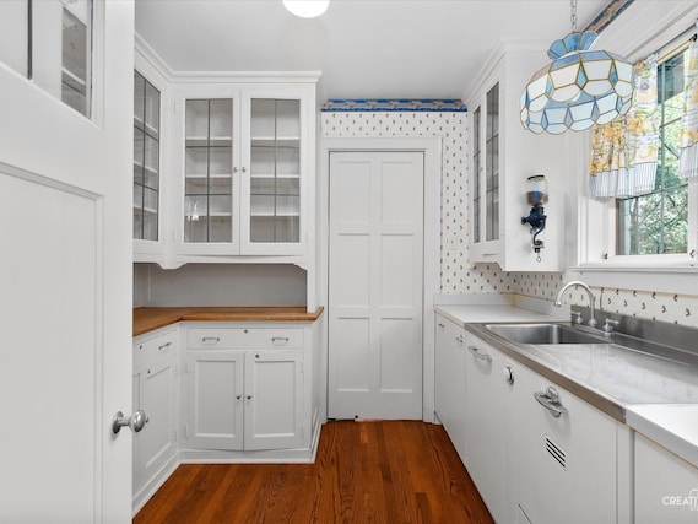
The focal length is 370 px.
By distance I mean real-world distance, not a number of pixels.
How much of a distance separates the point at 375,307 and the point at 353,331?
265 millimetres

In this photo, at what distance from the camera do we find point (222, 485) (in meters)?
2.14

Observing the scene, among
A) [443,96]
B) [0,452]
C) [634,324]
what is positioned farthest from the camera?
[443,96]

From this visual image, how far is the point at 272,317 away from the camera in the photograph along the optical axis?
2.35 meters

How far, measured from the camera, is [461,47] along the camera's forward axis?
7.28 ft

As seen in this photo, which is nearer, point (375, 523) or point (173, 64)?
point (375, 523)

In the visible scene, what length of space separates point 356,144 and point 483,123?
96cm

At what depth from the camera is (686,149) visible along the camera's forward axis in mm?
1374

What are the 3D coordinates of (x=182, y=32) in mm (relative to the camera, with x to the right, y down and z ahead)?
(-919, -1267, 2106)

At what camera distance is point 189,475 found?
7.39ft

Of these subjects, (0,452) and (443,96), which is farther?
(443,96)

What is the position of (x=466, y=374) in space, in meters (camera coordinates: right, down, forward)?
(0.66, 0.64, 2.08)

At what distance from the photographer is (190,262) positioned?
2573 mm

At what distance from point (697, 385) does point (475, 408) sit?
1.04m

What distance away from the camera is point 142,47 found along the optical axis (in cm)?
220

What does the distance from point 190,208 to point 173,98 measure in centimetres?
74

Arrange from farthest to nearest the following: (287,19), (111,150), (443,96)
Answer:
1. (443,96)
2. (287,19)
3. (111,150)

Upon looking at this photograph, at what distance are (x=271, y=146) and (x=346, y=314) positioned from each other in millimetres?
1377

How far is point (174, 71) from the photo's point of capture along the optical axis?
252 centimetres

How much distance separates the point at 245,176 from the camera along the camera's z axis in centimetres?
253

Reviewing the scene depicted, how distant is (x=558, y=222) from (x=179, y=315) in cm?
236

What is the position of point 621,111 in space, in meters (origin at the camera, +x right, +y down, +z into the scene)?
(0.93, -0.51, 1.24)

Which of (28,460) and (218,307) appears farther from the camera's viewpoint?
(218,307)
